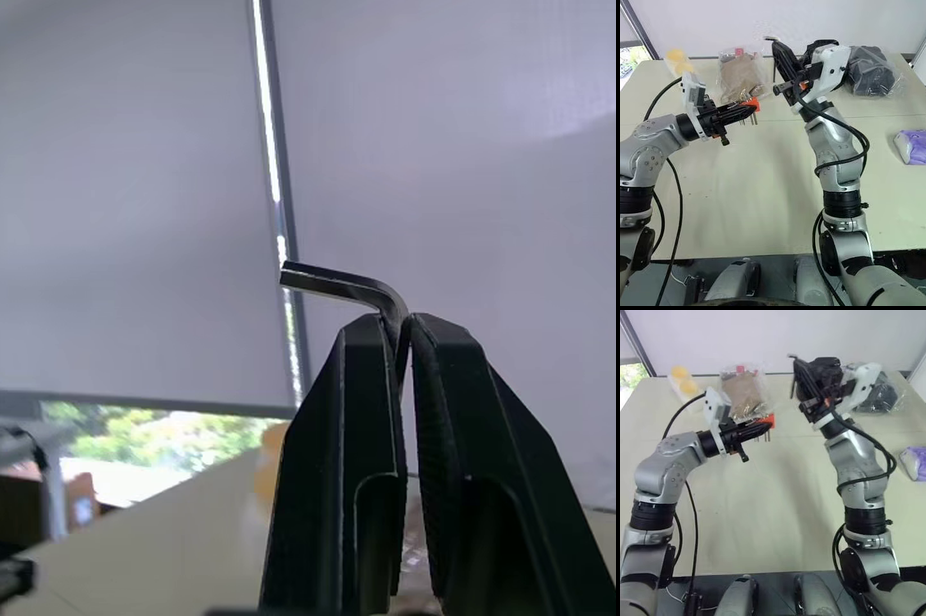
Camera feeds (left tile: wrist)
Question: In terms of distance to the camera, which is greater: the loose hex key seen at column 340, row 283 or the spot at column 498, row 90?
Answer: The spot at column 498, row 90

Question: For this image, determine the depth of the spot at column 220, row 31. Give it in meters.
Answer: 0.848 m

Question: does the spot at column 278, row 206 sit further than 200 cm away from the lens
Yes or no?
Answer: No

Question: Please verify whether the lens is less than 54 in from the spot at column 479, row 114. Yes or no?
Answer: Yes

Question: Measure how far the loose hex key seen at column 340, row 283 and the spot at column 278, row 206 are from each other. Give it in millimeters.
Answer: 763 mm

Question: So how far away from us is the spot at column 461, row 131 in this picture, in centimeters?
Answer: 65.7 cm

